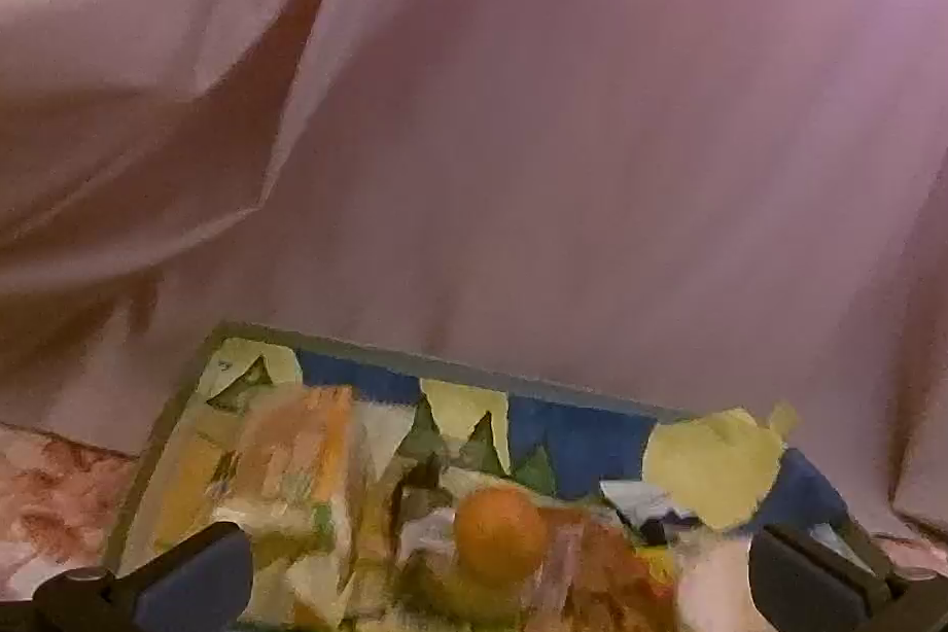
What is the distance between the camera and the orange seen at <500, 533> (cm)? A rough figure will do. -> About 27 cm.
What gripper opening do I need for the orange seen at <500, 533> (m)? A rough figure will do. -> 0.03 m
